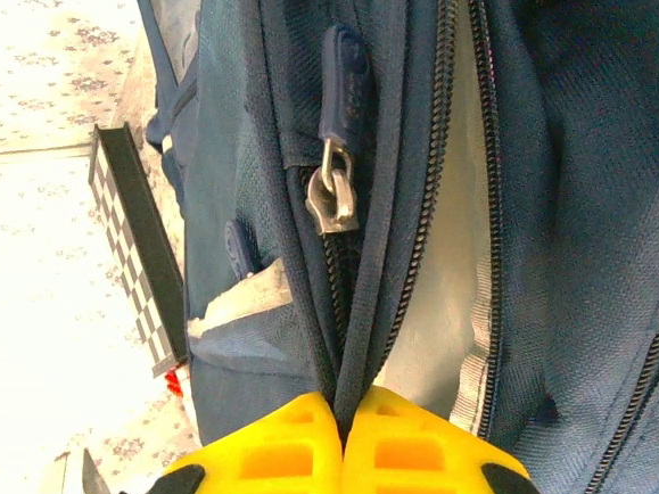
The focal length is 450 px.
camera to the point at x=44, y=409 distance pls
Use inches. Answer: 27.8 in
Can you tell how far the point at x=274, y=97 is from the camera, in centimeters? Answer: 8.7 cm
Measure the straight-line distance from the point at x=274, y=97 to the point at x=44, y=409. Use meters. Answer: 0.812 m
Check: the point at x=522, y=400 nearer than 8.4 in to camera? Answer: yep
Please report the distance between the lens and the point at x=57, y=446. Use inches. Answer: 27.8 in
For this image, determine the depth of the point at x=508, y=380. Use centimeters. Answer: 12.4 cm
